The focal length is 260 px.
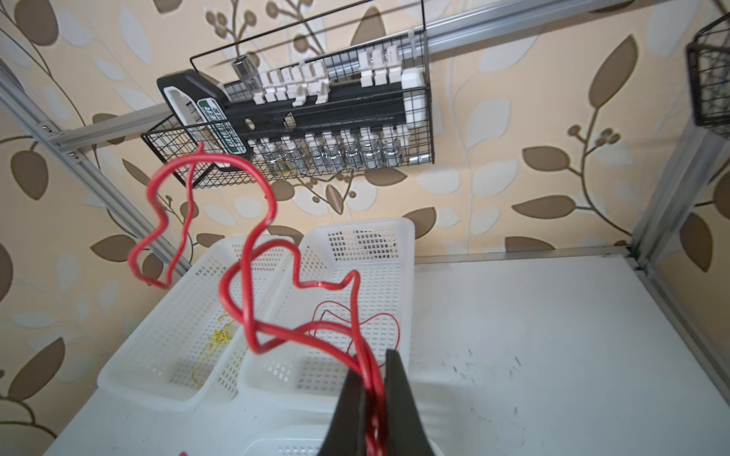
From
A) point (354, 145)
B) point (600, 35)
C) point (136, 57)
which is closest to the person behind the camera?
point (354, 145)

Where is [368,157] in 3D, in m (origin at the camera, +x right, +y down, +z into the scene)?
(-0.006, -0.071, 0.304)

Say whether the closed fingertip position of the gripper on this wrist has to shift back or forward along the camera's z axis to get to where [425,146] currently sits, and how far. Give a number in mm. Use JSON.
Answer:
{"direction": "forward", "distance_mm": 189}

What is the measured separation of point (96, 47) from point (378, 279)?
2.166 feet

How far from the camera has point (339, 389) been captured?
43.4 cm

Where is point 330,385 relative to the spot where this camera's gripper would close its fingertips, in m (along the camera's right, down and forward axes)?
(-0.075, 0.217, 0.348)

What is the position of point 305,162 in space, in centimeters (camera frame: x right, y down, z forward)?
(-8.8, -7.2, 33.0)

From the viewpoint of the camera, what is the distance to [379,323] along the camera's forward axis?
501mm

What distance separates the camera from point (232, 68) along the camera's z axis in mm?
430

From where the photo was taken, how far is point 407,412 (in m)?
0.063

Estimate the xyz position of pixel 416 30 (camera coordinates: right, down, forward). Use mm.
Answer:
(55, -231, 331)

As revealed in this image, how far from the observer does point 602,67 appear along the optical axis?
351 millimetres

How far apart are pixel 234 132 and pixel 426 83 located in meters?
0.249

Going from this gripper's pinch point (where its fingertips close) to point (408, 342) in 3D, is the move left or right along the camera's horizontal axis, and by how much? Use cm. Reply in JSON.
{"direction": "right", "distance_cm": 5.0}

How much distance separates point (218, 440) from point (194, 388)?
0.394ft

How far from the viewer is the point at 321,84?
25.2 cm

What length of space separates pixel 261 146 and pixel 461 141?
1.052ft

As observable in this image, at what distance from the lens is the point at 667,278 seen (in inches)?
17.69

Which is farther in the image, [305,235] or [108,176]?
[108,176]

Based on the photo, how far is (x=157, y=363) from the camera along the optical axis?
533mm

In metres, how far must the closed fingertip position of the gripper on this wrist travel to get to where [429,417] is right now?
0.370

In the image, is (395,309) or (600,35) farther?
(395,309)

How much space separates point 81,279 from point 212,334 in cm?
35.4

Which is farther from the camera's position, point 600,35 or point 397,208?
point 397,208

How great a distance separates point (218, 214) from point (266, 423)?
0.465 metres

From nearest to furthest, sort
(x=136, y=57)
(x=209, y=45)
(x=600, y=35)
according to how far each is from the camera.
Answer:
(x=600, y=35)
(x=209, y=45)
(x=136, y=57)

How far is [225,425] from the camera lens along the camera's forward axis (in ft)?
1.462
